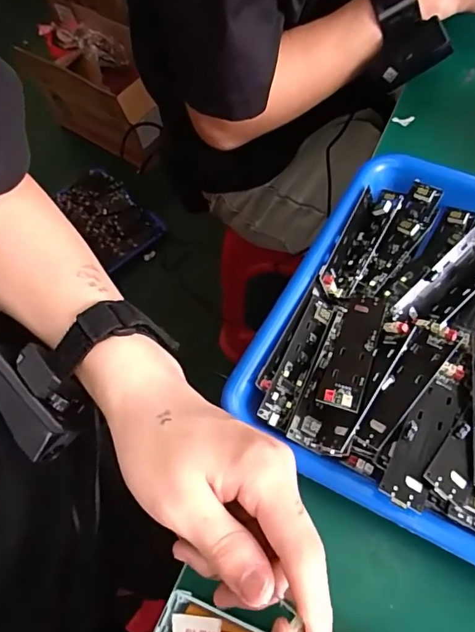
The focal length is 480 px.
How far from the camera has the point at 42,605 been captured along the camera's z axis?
32.0 cm

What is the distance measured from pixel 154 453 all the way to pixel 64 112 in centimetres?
149.2

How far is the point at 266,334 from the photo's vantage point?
1.010 feet

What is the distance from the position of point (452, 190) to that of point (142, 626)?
1.235ft

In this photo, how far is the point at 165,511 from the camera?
0.697 ft

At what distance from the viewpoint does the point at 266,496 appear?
0.682 ft

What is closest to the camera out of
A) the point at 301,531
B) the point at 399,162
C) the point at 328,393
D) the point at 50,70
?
the point at 301,531

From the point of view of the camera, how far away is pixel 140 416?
0.782 feet

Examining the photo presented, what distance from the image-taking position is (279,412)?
29.2 centimetres

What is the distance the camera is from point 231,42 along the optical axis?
399 millimetres

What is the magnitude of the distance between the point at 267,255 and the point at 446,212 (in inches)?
18.27

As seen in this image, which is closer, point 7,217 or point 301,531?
point 301,531

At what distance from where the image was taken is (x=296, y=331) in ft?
1.02

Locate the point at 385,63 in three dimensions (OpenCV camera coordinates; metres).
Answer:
(0.135, -0.228, 0.436)

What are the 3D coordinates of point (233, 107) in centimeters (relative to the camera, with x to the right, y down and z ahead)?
(-0.2, -18.8, 44.3)

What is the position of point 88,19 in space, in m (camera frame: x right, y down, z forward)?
(-0.424, -0.851, 1.432)

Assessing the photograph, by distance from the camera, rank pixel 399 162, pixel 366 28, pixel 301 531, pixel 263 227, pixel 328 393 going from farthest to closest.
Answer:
pixel 263 227 > pixel 366 28 > pixel 399 162 > pixel 328 393 > pixel 301 531

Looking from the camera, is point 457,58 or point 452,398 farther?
point 457,58

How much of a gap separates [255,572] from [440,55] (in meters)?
0.44

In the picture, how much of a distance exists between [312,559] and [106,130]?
56.25 inches

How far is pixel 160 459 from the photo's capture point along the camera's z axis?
0.728 ft

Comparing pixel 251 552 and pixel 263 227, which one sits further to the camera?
pixel 263 227

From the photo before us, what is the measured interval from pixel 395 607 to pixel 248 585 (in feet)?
0.35
